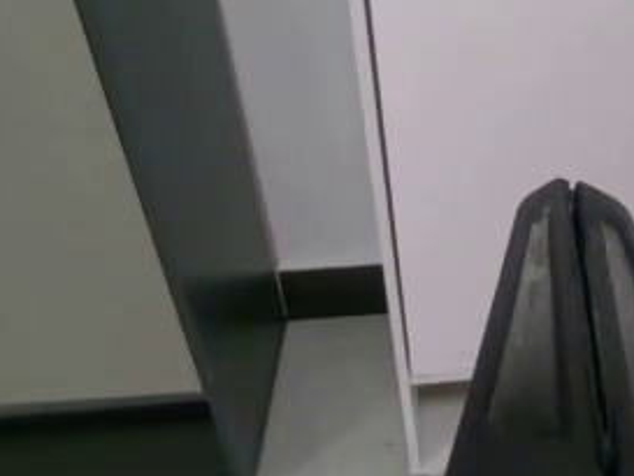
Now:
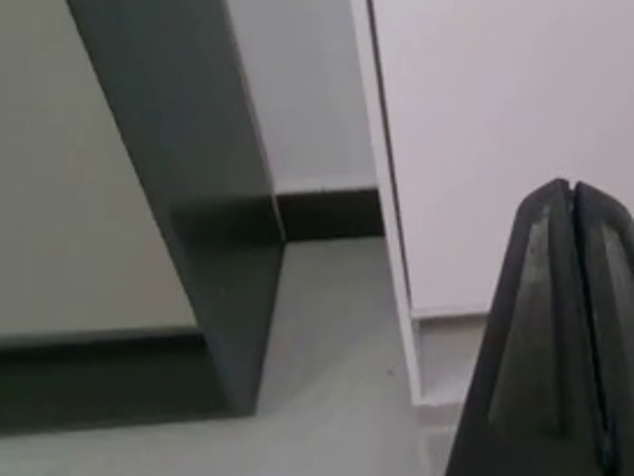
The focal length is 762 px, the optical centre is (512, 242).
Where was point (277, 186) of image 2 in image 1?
[281, 264]
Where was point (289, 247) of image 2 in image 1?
[290, 324]
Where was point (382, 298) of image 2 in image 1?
[381, 372]
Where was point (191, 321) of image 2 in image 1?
[197, 387]
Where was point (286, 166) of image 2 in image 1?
[290, 244]
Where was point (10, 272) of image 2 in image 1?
[25, 341]
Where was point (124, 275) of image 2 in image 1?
[135, 342]
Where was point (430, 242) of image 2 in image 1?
[430, 309]
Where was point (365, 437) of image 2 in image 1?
out of view
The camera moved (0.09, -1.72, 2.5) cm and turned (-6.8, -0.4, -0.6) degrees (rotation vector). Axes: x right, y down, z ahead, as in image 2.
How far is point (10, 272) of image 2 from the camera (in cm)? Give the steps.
Match in image 1: (25, 341)
Lens distortion: small
Without the rotation = (25, 341) rotated by (6.8, 0.4, 0.6) degrees = (36, 245)
Parallax in y = 245 - 272 = -27 px
Pixels from centre = 245 - 242 = 3 px
Depth = (focal length * move down - pixels from centre * move ahead) / parallax = (762 * (-1.72) - 3 * 2.5) / (-27) = (-1310.64 - 7.5) / (-27) = -1318.14 / (-27) = 48.8 cm
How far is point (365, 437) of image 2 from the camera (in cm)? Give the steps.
Match in image 1: out of view, so can't triangulate
Depth by eye: about 60.4 cm
